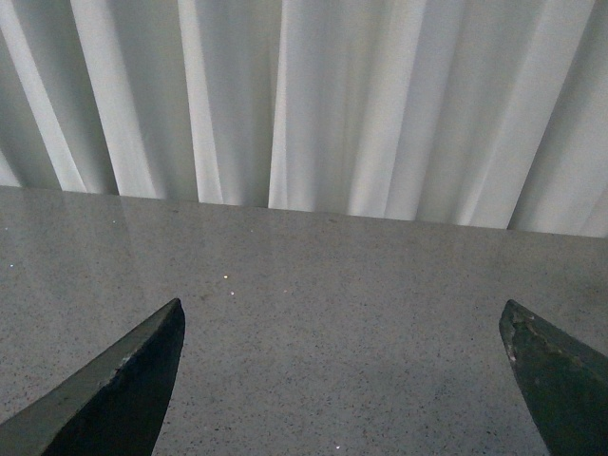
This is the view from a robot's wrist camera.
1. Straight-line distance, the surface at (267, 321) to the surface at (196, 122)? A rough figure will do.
35 cm
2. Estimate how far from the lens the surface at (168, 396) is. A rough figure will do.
9 cm
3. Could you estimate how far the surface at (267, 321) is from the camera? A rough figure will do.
46 cm
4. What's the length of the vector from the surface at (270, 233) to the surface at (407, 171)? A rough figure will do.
25 cm
